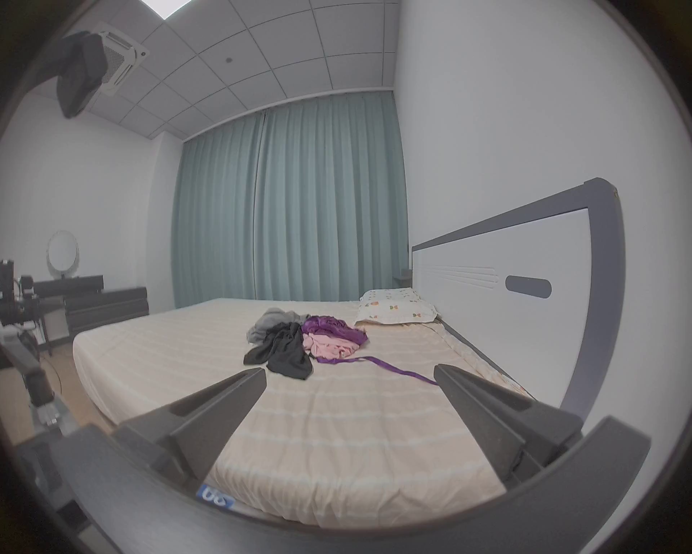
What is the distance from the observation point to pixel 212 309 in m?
1.294

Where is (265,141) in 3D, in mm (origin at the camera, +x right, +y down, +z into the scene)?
(-1004, -1703, 1911)

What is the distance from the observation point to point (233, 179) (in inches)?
78.54

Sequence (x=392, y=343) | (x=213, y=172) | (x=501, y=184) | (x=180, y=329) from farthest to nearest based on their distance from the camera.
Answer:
(x=213, y=172)
(x=180, y=329)
(x=392, y=343)
(x=501, y=184)

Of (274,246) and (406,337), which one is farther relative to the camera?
(274,246)

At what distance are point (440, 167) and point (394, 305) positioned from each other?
0.785m

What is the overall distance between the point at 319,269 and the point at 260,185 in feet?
4.075

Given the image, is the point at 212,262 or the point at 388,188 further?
the point at 212,262

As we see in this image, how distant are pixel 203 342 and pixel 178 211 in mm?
2748

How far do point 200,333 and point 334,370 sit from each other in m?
0.749

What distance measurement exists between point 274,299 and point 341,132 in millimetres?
2065

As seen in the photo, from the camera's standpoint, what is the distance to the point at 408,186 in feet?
5.478

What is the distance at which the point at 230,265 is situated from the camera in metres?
2.079

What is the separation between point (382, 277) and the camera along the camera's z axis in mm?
1939

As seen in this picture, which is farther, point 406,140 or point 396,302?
point 406,140

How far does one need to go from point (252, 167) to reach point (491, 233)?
2.495m

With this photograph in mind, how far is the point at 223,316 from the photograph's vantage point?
3.659ft

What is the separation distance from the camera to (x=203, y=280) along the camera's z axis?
2.165 m

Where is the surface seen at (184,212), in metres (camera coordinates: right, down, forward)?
(-2.387, -0.956, 2.141)

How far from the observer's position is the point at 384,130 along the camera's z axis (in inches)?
68.69

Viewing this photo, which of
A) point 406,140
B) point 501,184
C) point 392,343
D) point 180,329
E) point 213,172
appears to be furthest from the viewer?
point 213,172

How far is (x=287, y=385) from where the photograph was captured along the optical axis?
463 millimetres

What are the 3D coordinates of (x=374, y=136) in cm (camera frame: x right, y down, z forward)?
(32.5, -156.2, 176.9)
